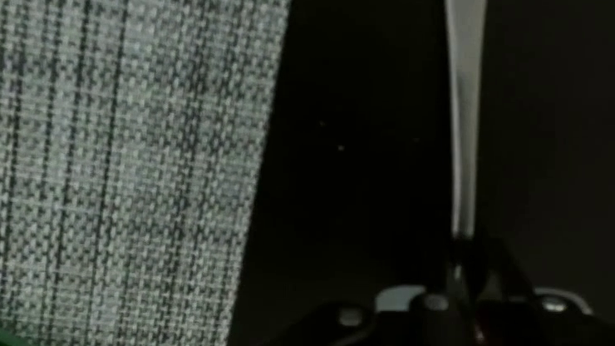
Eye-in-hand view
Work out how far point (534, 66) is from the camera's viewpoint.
16.2 cm
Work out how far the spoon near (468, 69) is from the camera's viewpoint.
16.0 cm
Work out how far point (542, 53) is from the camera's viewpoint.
16.1 cm
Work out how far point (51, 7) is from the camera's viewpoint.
15.0 cm
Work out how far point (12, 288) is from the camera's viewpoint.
16.2 cm
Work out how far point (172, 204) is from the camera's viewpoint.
16.1 cm
